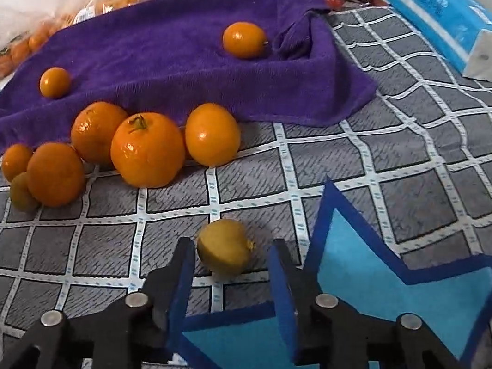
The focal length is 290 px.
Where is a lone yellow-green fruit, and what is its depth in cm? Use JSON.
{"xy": [226, 246], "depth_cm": 11.4}
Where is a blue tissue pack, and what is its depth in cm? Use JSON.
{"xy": [452, 22], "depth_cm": 16.7}
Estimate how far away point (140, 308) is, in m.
0.071
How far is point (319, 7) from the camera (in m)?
0.228
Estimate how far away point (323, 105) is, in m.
0.166
